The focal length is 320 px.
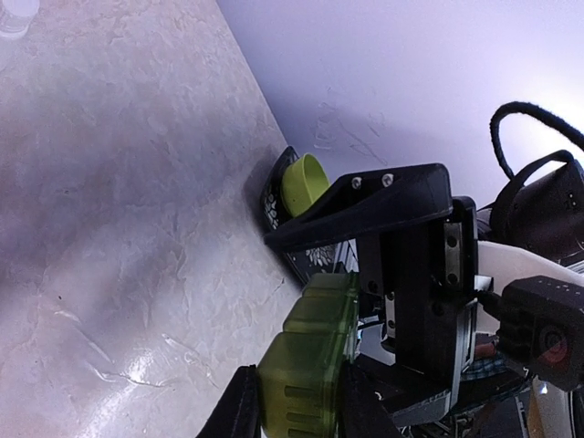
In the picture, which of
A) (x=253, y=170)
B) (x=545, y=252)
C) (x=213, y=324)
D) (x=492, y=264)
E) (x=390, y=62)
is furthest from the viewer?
(x=390, y=62)

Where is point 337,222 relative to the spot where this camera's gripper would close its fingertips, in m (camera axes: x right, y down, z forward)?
(0.016, -0.050, 0.032)

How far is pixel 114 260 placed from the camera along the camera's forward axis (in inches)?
8.06

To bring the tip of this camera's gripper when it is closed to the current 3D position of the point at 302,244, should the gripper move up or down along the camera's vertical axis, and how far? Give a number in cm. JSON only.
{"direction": "up", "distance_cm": 4.1}

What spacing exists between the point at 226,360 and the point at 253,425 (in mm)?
230

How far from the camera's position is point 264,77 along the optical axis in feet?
1.993

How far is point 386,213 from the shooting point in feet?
0.417

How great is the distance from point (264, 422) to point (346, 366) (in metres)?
0.029

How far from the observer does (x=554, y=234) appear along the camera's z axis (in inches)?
6.08

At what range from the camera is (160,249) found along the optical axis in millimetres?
249

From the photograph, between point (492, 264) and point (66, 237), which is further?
point (66, 237)

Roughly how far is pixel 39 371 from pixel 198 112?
0.313 metres

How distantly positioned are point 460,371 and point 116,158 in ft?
0.915

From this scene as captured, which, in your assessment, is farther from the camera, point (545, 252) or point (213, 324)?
point (213, 324)

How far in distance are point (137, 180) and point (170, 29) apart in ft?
0.763

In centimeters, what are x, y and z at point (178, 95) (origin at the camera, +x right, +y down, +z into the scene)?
(-12.8, -13.9, 32.6)

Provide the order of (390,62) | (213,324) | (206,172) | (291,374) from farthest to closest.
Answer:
(390,62)
(206,172)
(213,324)
(291,374)

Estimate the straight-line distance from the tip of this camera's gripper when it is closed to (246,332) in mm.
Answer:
234

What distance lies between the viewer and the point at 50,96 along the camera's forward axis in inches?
7.05

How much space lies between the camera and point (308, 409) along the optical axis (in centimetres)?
7.6

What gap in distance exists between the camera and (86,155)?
20.3 centimetres

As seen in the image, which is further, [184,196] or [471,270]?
[184,196]

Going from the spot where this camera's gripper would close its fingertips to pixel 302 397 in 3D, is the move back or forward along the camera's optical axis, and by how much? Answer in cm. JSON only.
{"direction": "back", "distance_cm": 1.8}

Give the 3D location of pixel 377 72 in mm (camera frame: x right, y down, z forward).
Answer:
(161, -282, 560)

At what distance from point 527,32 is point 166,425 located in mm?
789

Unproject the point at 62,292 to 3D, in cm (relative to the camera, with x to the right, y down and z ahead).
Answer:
(-14.2, 4.5, 16.0)

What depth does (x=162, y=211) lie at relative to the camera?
26.3cm
